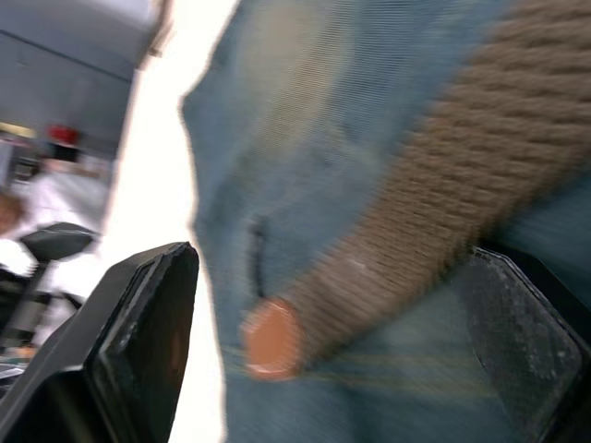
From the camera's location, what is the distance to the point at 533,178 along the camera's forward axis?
0.252ft

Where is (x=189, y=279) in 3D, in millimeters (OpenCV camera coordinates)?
(-27, 16, 93)

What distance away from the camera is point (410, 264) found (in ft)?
0.32

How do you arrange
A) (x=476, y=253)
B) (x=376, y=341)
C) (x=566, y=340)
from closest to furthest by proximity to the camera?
(x=566, y=340)
(x=476, y=253)
(x=376, y=341)

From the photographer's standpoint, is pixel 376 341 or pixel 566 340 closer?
pixel 566 340

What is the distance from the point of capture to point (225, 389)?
0.591ft

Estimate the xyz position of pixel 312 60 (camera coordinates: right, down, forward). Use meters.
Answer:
(0.009, -0.081, 0.185)

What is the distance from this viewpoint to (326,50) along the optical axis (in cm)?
17.4

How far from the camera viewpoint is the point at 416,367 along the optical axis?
101mm

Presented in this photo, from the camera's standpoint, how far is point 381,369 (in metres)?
0.11

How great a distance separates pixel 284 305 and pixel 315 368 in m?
0.03

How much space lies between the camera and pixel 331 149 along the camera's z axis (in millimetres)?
154

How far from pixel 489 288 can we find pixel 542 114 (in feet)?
0.12

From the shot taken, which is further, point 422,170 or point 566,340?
point 422,170

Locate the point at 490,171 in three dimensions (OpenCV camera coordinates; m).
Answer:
(0.044, -0.011, 0.081)

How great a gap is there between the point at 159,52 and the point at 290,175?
1.632 feet

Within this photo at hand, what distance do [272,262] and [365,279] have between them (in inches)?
2.85

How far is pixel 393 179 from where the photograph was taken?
101 millimetres

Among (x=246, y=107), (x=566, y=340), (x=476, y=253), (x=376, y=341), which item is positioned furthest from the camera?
(x=246, y=107)

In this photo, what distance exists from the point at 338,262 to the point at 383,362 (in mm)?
33

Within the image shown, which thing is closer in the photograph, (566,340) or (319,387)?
(566,340)

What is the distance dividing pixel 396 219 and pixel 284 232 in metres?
0.07

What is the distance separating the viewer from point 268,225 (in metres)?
0.18
